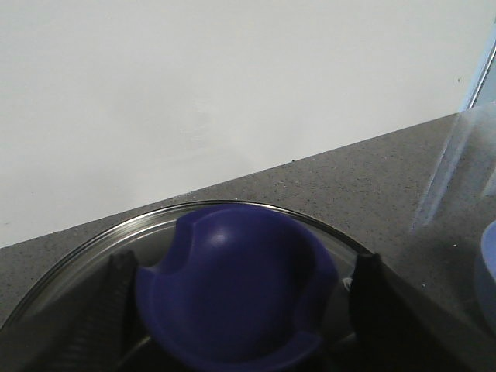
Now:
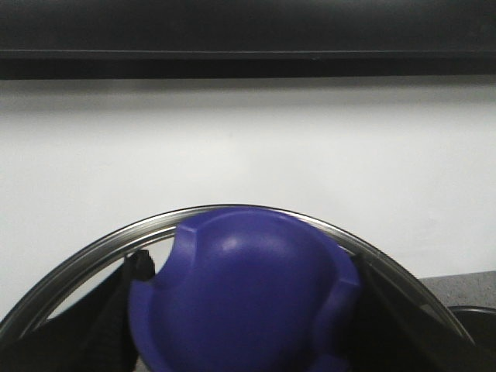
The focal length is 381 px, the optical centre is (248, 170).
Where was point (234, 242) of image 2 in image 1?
moved
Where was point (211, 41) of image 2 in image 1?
out of view
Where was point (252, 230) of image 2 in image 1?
moved
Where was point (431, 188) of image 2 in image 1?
[192, 67]
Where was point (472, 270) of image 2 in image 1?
[266, 164]
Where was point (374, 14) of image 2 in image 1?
out of view
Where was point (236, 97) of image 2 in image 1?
out of view
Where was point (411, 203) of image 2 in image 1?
[171, 90]
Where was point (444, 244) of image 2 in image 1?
[228, 139]
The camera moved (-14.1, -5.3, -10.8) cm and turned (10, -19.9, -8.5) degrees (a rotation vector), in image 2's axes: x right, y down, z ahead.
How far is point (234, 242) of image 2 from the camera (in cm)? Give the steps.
In image 1: it moved, so can't triangulate
Depth: about 11.4 cm
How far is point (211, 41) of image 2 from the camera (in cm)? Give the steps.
In image 1: out of view, so can't triangulate
Depth: about 29.9 cm
